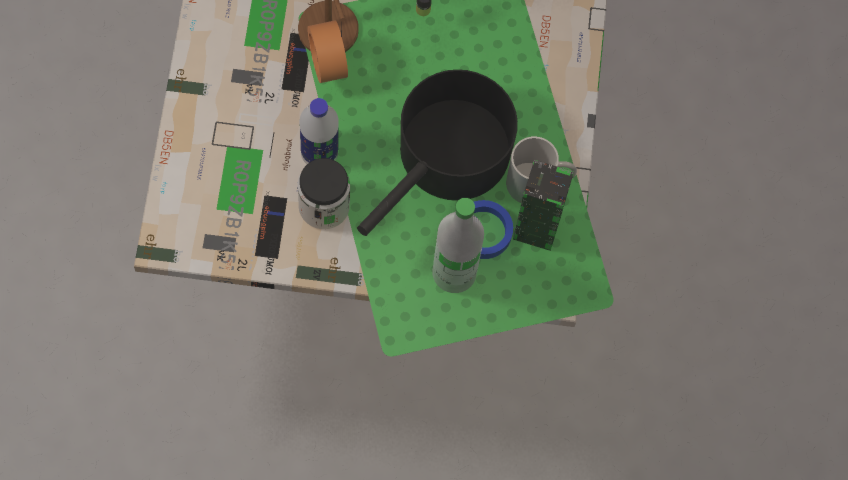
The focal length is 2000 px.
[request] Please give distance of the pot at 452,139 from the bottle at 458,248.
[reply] It's about 0.34 m.
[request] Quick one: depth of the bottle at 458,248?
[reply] Estimated at 3.23 m.
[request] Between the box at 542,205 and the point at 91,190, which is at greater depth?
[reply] The point at 91,190 is further away.
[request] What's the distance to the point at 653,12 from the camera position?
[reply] Depth: 4.35 m.
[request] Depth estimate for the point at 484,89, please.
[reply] The point at 484,89 sits about 3.47 m away.
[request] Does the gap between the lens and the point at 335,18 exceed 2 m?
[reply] yes
